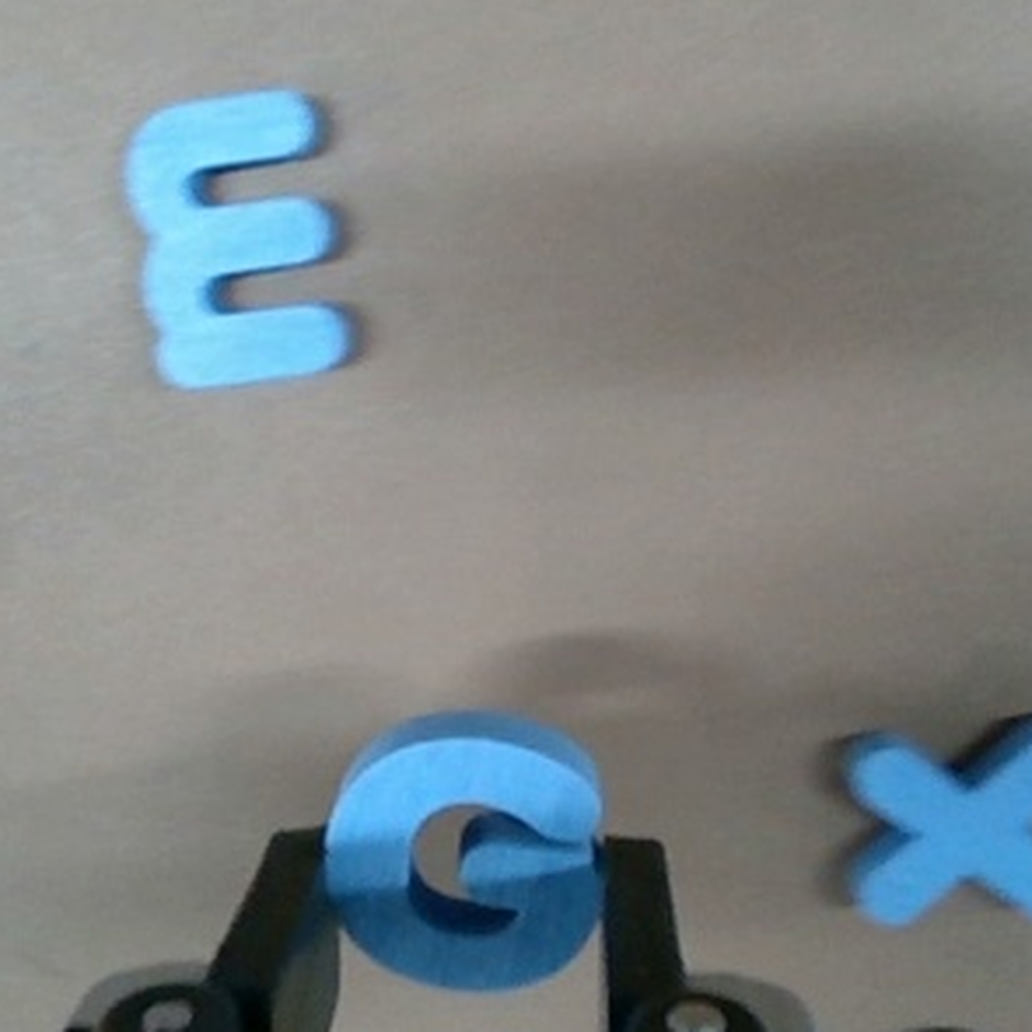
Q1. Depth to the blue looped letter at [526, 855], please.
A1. Its depth is about 15 centimeters.

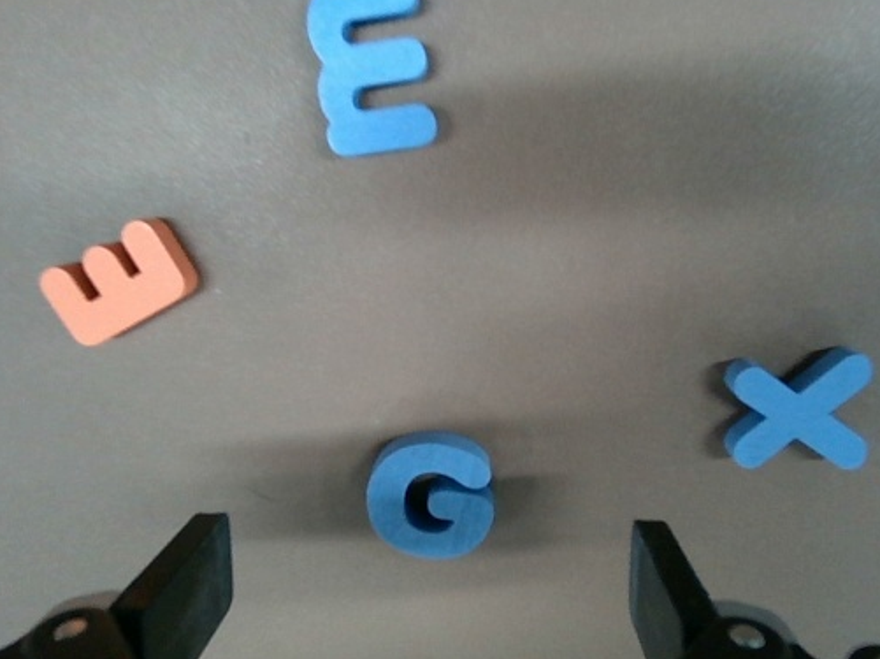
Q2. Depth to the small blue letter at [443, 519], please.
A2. Its depth is about 18 centimeters.

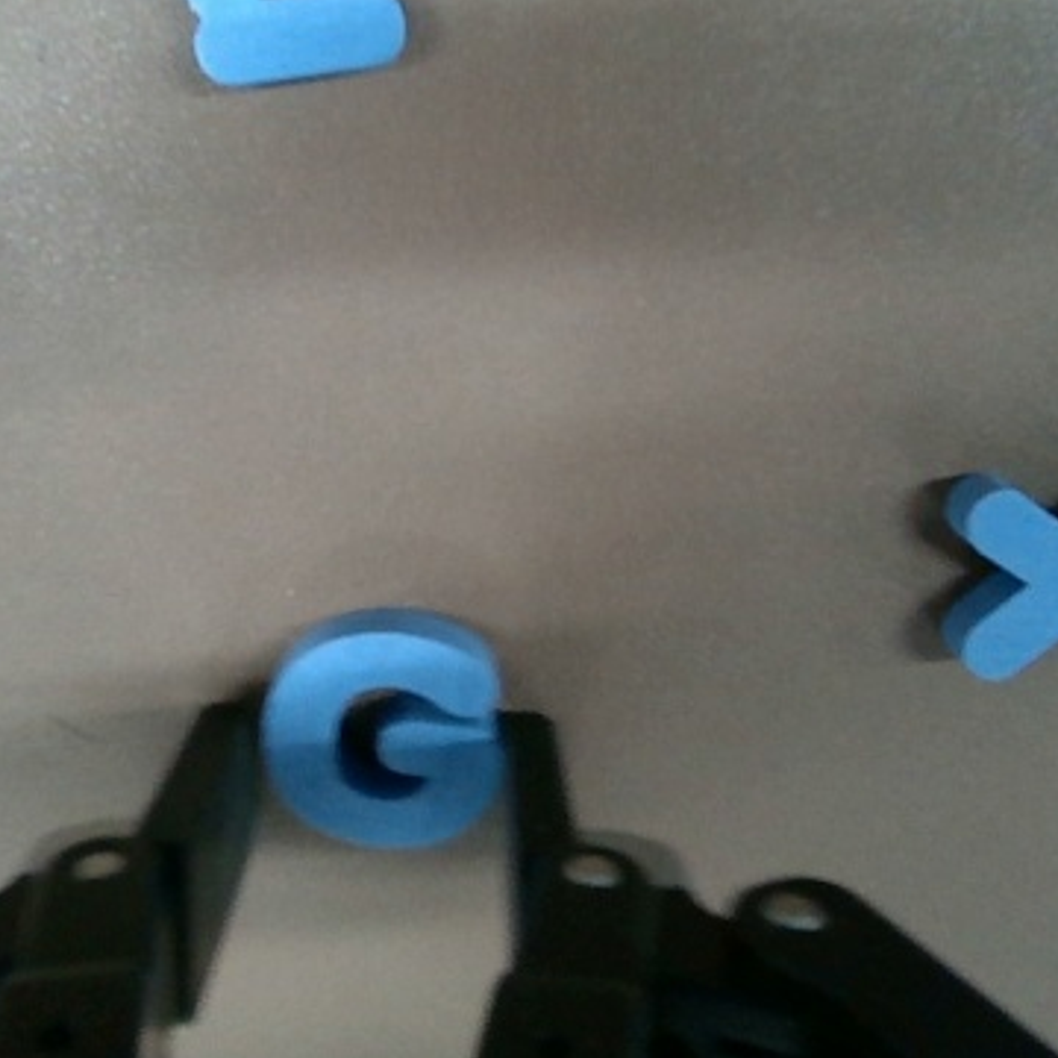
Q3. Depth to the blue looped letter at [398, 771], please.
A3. Its depth is about 15 centimeters.

